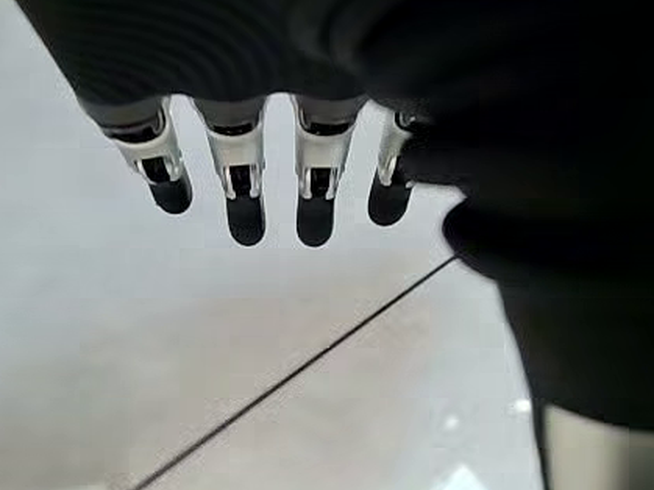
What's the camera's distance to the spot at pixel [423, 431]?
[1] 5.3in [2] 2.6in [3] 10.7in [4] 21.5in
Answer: 4
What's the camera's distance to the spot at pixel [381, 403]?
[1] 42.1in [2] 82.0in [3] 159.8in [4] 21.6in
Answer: 4
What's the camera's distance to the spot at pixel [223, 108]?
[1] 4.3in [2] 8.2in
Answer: 1
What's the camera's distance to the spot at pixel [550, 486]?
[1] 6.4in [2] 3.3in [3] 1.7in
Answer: 2
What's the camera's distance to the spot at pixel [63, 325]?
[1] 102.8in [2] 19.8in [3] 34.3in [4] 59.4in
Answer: 2
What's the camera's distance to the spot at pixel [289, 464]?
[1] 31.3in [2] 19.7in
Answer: 2
